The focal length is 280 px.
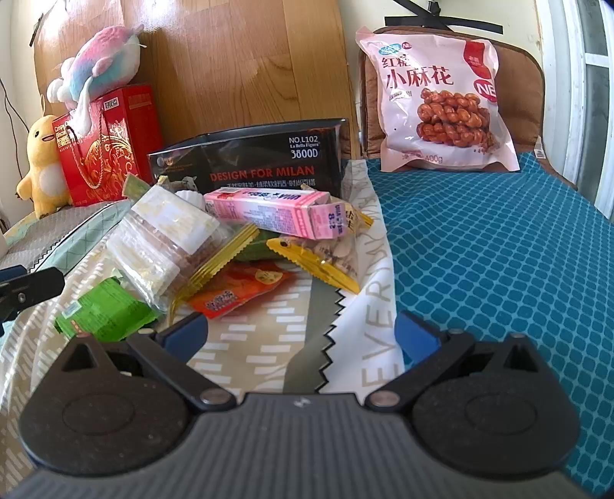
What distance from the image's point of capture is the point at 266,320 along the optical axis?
0.539ft

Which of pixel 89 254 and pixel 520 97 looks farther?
pixel 520 97

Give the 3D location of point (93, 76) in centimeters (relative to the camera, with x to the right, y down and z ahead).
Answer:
(-32.1, -26.6, 30.1)

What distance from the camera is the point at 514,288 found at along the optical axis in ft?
0.497

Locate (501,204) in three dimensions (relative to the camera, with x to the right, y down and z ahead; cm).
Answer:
(20.9, -4.3, 24.1)

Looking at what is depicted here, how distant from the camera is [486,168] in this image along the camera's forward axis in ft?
1.046

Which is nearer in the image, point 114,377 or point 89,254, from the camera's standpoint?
point 114,377

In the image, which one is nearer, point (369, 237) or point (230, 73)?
point (369, 237)

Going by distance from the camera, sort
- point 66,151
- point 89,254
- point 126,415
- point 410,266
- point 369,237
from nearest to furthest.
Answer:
point 126,415, point 410,266, point 369,237, point 89,254, point 66,151

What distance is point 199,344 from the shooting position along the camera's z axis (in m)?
0.111

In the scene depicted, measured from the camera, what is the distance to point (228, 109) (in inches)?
17.92

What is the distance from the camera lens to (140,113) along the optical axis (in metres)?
0.405

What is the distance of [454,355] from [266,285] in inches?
5.06

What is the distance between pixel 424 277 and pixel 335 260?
62 mm

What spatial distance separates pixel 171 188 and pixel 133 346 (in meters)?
0.234

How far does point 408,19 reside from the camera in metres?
0.337

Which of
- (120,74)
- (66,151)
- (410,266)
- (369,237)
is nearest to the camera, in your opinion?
(410,266)

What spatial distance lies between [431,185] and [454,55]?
233mm

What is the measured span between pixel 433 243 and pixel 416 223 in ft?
0.082

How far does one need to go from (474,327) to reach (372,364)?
2.51 inches

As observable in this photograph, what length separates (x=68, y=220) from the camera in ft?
1.209

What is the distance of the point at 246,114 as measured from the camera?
0.462 m

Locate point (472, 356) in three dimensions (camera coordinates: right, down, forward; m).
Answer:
(0.054, 0.034, 0.072)
